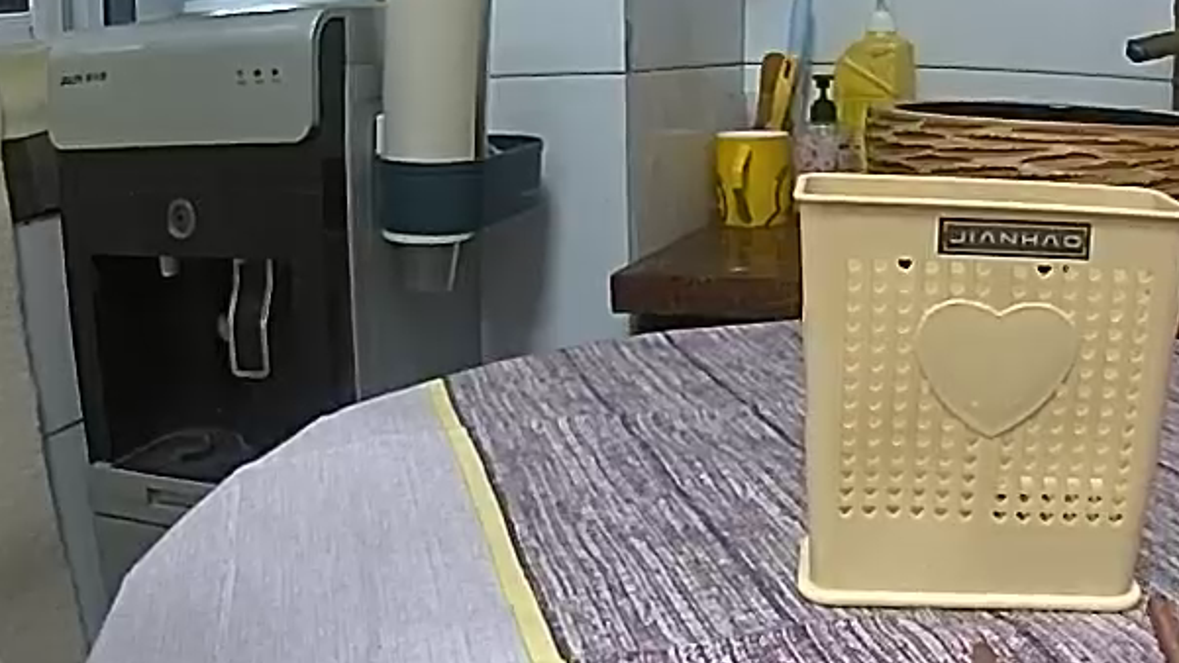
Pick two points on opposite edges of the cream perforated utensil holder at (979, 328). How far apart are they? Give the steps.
Real size ≈ 13.0 cm
Edges: (806, 388), (1163, 397)
Size in the image = sqrt((1163 - 806)^2 + (397 - 388)^2) = 357 px
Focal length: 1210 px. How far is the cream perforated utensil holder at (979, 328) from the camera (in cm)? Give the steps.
Distance = focal length * real size / size in the image = 1210 * 13.0 / 357 = 44.1 cm
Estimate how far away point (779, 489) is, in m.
0.564
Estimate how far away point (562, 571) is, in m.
0.476
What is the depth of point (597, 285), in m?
1.175
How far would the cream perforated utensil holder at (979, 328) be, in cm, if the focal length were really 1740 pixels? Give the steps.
Distance = focal length * real size / size in the image = 1740 * 13.0 / 357 = 63.4 cm
